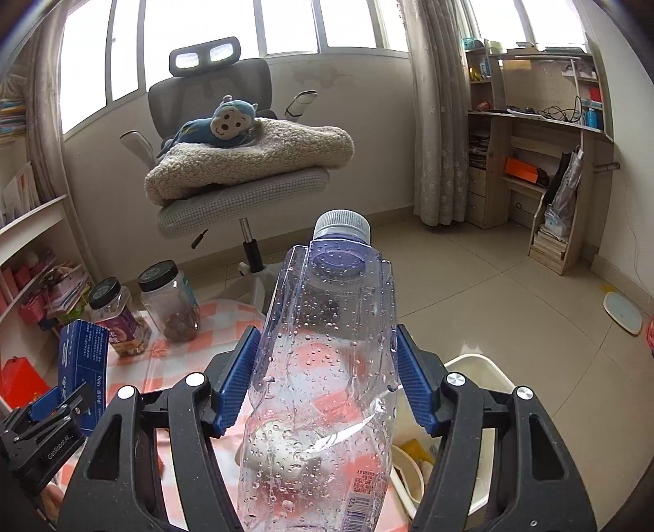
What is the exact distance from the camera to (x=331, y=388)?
9.0 centimetres

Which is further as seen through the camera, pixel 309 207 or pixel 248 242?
pixel 309 207

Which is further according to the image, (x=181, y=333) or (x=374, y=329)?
(x=181, y=333)

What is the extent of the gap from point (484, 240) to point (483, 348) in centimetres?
79.4

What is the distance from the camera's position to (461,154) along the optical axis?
1.145 metres

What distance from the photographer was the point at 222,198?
508 mm

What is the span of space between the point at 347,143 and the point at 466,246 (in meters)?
0.902

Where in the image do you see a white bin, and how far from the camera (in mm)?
(482,368), 329 mm

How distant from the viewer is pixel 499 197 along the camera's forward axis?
4.104 ft

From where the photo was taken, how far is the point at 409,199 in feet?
4.935

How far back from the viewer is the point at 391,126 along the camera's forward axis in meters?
1.268

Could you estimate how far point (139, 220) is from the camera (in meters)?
1.051

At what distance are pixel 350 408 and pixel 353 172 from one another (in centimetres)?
138.8

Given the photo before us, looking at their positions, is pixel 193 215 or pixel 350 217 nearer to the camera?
pixel 350 217

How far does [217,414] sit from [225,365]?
2.4 centimetres

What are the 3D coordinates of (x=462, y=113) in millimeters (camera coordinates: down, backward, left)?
(-833, -1031, -731)

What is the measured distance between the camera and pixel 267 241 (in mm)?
1363

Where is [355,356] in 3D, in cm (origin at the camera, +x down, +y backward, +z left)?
(3.6, -9.6, -1.1)
